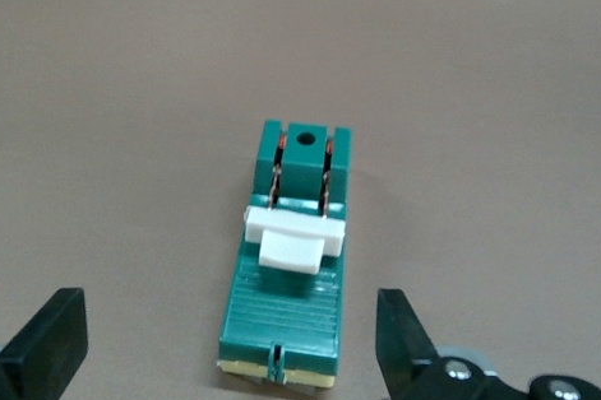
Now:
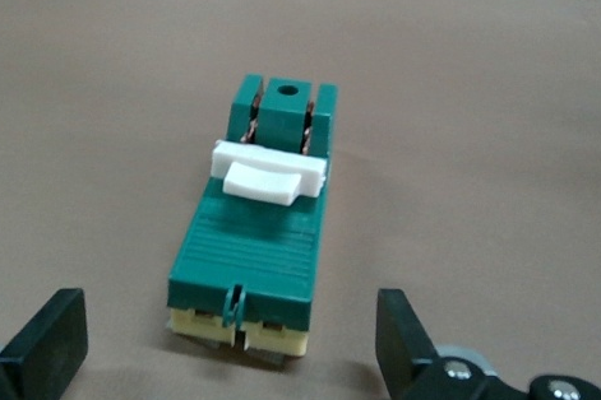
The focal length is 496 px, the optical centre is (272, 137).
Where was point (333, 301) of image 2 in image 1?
[354, 331]
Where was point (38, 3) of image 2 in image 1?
[46, 1]
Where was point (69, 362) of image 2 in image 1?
on the gripper
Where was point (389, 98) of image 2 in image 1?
[397, 101]
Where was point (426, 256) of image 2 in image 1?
[433, 281]
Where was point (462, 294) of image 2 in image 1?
[464, 318]
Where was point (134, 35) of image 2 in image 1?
[146, 37]
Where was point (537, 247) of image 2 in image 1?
[531, 265]
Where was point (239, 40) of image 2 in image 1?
[248, 36]
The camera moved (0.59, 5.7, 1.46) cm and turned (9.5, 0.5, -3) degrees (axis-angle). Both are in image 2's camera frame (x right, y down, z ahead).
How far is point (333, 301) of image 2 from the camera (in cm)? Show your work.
In image 1: (354, 331)
Lens distortion: small
With the camera's turn undone = (354, 331) rotated by (-9.5, -0.5, 3) degrees = (343, 437)
Disparity in y = 437 - 301 = 136 px
Pixels from centre = 437 - 137 = 300 px
Depth = (focal length * move down - pixels from centre * move ahead) / disparity = (496 * 5.7 - 300 * 1.46) / 136 = (2827.2 - 438) / 136 = 2389.2 / 136 = 17.6 cm
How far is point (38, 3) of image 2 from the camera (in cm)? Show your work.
In image 1: (46, 1)
Lens distortion: small
With the camera's turn undone = (46, 1) rotated by (-9.5, -0.5, 3) degrees = (53, 75)
Disparity in y = 75 - 3 = 72 px
Pixels from centre = 75 - 137 = -62 px
Depth = (focal length * move down - pixels from centre * move ahead) / disparity = (496 * 5.7 - (-62) * 1.46) / 72 = (2827.2 - (-90.52)) / 72 = 2917.72 / 72 = 40.5 cm
